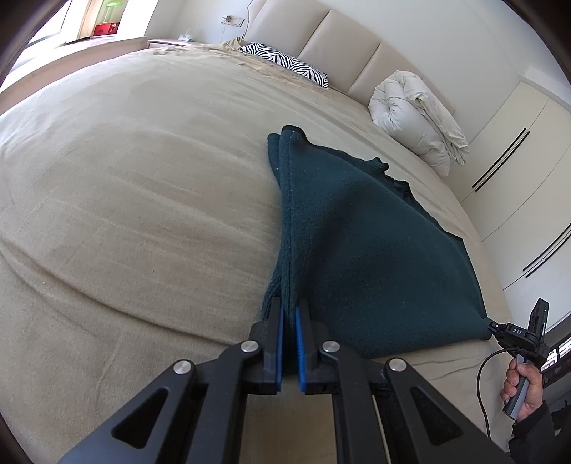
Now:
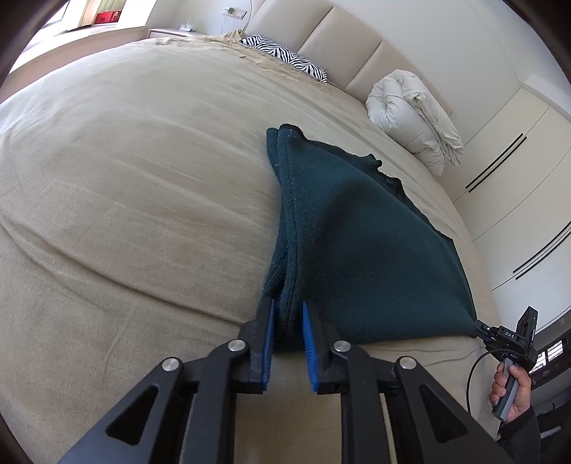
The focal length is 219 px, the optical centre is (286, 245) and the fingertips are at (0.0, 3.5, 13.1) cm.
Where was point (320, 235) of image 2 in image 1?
[318, 246]
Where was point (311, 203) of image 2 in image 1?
[309, 212]
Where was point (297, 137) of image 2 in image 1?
[300, 139]
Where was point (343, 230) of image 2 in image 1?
[346, 235]
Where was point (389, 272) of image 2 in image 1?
[396, 277]
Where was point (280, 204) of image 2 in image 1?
[281, 215]
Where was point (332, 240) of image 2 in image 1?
[335, 248]
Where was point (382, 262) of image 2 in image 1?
[388, 267]
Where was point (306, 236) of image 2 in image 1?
[302, 249]
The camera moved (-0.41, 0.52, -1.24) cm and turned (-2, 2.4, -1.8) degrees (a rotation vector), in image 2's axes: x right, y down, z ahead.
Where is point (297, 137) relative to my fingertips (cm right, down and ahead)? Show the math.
Same point in image 1: (300, 139)
Lens distortion: small
With the camera's turn undone = (300, 139) rotated by (2, -2.4, 1.8) degrees = (294, 130)
Parallax in y = 130 - 137 = -7 px, too small to triangulate
Estimated depth ~ 25.0 cm
Right of the camera ~ 1.4 cm
Down from the camera ~ -13.5 cm
From the fingertips = (right, down, depth) - fingertips = (1.4, -13.5, 25.0) - (0.0, 3.5, 13.1) = (1.4, -17.0, 11.9) cm
Would the fingertips close on that exact spot? no
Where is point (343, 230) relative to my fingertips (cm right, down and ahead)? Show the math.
Same point in image 1: (346, 235)
Lens distortion: small
With the camera's turn undone = (346, 235) rotated by (2, -2.4, 1.8) degrees = (337, 229)
Parallax in x = 337 - 343 = -6 px, too small to triangulate
Estimated depth ~ 19.8 cm
Right of the camera ~ 5.3 cm
Down from the camera ~ -1.4 cm
From the fingertips = (right, down, depth) - fingertips = (5.3, -1.4, 19.8) - (0.0, 3.5, 13.1) = (5.3, -4.9, 6.7) cm
Would the fingertips close on that exact spot? no
